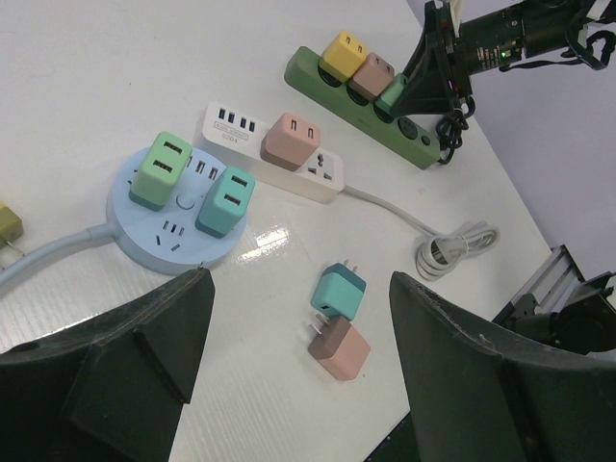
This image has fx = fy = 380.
Q1. For an observer way out past the yellow cube at (345, 53) and the teal plug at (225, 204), facing the camera, which would be the background object, the teal plug or the yellow cube at (345, 53)?
A1. The teal plug

Q2. Which wording, farther from or closer to, turns 'the teal plug is ___ the lens than the yellow cube at (345, 53)' into an incorrect statement?
A2. Farther from

Q3. Does moving the yellow cube at (345, 53) rightward, as the camera sees it, eat into the gap between it and the teal plug?
A3. No

Q4. To line the white power strip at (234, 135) up vertically with the yellow cube at (345, 53) in the picture, must the white power strip slide to the right?
A4. Yes

Q5. Reading the picture upward from its lower edge, which comes last, the yellow cube at (345, 53) or the white power strip?
A5. The yellow cube

